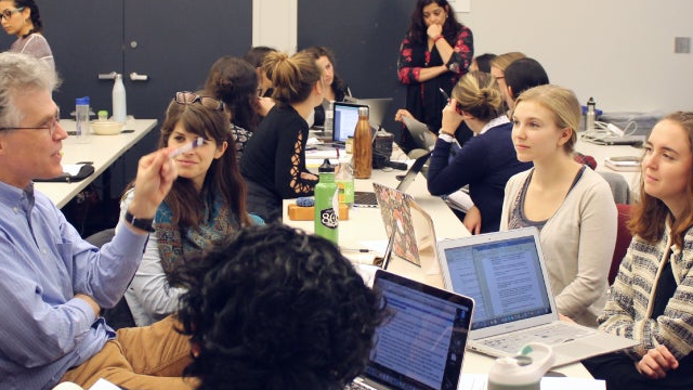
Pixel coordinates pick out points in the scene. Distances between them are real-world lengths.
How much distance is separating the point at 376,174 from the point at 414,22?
9.60ft

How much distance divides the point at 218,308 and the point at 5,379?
1.12 metres

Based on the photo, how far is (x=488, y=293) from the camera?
2.59 meters

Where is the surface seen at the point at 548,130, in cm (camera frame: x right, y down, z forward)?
(68, -22, 346)

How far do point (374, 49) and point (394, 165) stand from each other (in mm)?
3084

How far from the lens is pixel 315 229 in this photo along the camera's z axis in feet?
11.6

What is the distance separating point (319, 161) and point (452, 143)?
1237 mm

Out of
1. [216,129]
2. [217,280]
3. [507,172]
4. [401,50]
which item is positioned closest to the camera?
[217,280]

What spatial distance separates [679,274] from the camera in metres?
2.77

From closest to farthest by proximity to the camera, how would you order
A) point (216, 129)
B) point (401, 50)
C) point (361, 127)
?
point (216, 129), point (361, 127), point (401, 50)

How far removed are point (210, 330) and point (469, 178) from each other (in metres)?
3.13

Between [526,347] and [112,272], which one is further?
[112,272]

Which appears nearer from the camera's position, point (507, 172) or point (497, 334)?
point (497, 334)

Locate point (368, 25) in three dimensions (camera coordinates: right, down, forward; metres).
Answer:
(0.18, -1.40, 8.47)

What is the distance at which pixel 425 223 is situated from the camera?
3067mm

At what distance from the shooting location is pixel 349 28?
8.47m

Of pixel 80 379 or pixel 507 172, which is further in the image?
pixel 507 172

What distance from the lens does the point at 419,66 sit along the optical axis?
26.5 feet

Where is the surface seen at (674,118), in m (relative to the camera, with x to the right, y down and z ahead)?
(0.93, -0.22, 2.96)

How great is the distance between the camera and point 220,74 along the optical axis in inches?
201

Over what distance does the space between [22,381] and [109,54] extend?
6.40 meters

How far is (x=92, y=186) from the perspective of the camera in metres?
6.68

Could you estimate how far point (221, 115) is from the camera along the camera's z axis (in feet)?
11.1
